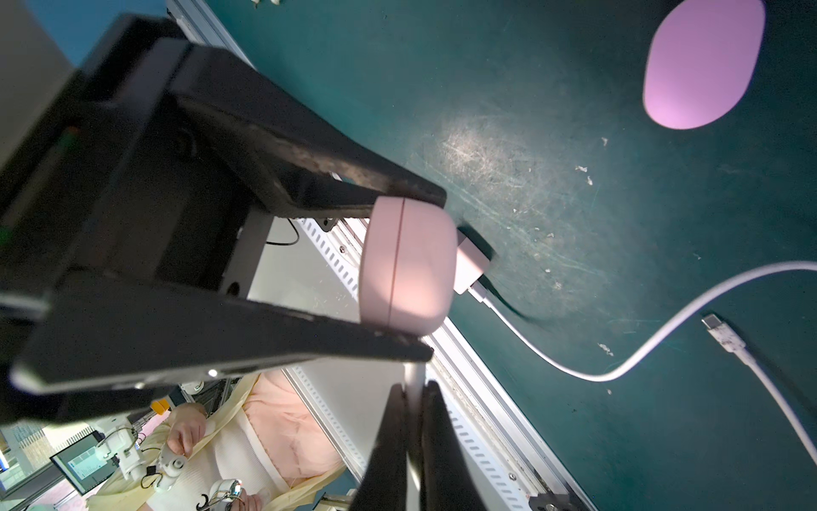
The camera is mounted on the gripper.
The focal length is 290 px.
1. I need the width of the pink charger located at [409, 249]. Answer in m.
0.028
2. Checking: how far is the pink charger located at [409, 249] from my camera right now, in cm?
8.2
